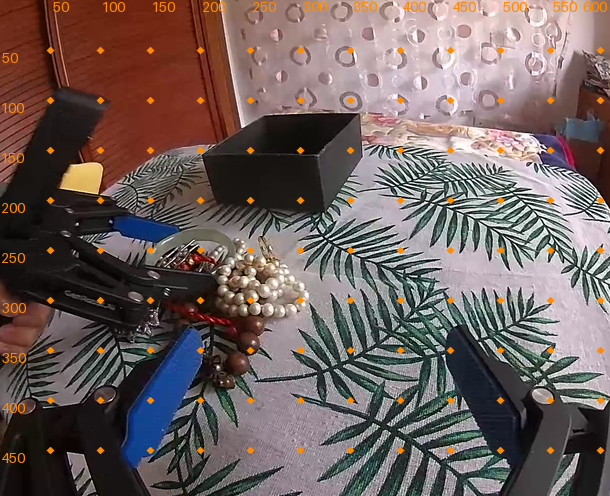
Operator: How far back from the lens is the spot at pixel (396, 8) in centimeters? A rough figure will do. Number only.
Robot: 147
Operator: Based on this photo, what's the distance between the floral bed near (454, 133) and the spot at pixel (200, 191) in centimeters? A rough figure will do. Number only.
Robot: 116
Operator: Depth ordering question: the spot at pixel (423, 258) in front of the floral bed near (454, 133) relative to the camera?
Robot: yep
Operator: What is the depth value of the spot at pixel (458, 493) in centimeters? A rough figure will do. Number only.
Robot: 10
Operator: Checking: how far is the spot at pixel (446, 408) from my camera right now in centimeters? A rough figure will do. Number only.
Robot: 13
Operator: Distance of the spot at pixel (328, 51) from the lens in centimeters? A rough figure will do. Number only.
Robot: 182
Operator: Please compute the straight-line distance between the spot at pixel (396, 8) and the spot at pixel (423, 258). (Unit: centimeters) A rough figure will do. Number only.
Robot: 200
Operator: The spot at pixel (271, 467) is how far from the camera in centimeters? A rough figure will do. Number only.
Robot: 12
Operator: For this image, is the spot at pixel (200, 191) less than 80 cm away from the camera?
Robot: yep
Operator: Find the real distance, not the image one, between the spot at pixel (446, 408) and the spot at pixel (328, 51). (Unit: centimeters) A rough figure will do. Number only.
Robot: 219
